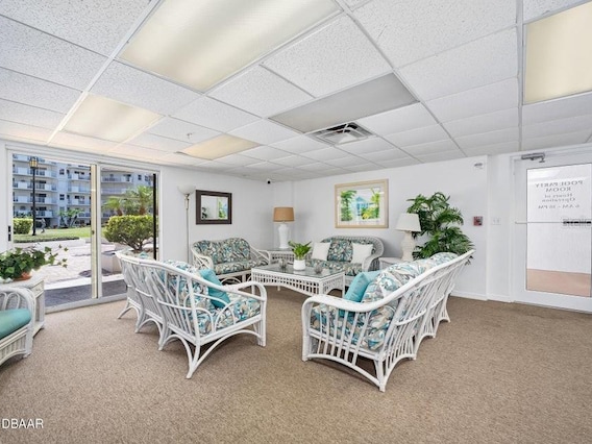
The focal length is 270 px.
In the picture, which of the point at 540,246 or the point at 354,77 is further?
the point at 540,246

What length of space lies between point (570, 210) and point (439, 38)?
383cm

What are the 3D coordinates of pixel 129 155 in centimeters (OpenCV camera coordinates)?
(-252, -100, 399)

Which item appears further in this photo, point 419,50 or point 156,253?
point 156,253

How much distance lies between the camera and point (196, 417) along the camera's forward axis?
1.63 m

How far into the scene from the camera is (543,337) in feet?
9.26

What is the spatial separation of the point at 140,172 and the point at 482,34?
477 cm

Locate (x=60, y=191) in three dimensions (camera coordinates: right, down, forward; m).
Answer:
(-3.63, -0.47, 4.06)

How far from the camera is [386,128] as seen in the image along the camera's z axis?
2.97m

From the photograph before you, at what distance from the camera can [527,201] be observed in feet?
13.2

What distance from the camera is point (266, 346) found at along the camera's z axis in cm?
255

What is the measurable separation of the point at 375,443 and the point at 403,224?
3.21m

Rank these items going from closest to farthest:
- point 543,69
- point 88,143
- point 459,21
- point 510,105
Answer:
1. point 459,21
2. point 543,69
3. point 510,105
4. point 88,143

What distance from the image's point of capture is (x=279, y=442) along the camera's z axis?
145 cm

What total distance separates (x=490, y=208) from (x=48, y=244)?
23.1 feet

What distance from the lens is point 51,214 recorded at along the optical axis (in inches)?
154

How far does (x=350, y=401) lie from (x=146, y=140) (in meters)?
3.47

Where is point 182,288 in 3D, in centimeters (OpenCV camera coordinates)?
(-88, 51, 205)

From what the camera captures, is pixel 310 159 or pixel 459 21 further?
pixel 310 159

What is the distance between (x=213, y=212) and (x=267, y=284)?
90.5 inches

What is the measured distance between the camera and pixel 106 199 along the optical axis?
4.10 m

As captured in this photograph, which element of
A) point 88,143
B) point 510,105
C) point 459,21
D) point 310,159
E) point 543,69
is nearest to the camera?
point 459,21

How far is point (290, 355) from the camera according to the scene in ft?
7.76
